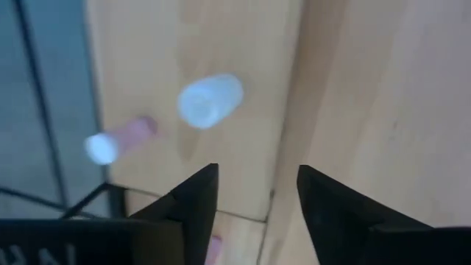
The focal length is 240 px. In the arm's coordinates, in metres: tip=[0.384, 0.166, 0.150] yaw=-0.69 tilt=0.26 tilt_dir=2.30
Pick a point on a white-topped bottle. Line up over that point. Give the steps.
White-topped bottle: pixel (210, 101)
Where the gripper would land: (282, 118)
Error right in the image: about -0.044 m
Error up in the image: about 0.023 m
Image right, in the arm's axes = (cos(yaw), sin(yaw)) = (cos(-0.69), sin(-0.69)) = (0.771, -0.637)
Image up, in the arm's axes = (-sin(yaw), cos(yaw)) = (0.637, 0.771)
Move = error right * image right + error up * image up = -0.044 * (0.771, -0.637) + 0.023 * (0.637, 0.771) = (-0.019, 0.046) m
Target = tip + move = (0.384, 0.166) + (-0.019, 0.046) = (0.365, 0.212) m
Distance to move = sqrt((-0.019)^2 + 0.046^2) = 0.050 m
Lined up before the move (within 0.02 m)? 0.050 >= 0.02, so no
